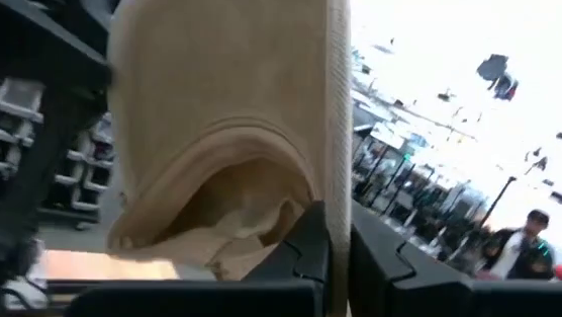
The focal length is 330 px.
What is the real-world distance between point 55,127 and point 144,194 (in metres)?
0.438

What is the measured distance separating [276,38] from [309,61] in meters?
0.020

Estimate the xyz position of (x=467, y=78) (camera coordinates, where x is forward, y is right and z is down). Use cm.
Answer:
(354.1, 210.1, -89.9)

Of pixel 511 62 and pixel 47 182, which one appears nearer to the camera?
pixel 47 182

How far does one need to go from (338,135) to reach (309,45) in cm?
6.4

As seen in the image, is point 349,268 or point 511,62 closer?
point 349,268

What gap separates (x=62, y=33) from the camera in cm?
15.9

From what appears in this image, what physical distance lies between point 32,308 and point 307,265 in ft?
2.283

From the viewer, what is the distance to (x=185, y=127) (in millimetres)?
159

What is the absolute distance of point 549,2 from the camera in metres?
2.953

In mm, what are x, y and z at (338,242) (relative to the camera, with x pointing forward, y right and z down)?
(78, 14, 20)

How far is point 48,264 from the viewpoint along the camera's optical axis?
2.208ft

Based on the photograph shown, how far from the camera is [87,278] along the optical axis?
2.272 feet

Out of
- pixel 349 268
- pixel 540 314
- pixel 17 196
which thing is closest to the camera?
pixel 540 314

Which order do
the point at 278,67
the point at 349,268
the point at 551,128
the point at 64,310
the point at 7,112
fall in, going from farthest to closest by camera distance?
the point at 551,128, the point at 7,112, the point at 64,310, the point at 278,67, the point at 349,268

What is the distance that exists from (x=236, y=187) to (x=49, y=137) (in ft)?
1.558

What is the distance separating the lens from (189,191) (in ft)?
0.515

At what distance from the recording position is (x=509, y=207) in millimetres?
2911

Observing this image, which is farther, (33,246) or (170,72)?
(33,246)

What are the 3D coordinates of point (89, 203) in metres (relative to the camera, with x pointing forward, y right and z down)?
(2.145, -1.223, 0.285)

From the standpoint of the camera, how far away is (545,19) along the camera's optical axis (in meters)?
3.005

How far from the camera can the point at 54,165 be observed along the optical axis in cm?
50.8

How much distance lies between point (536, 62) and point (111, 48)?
4099mm
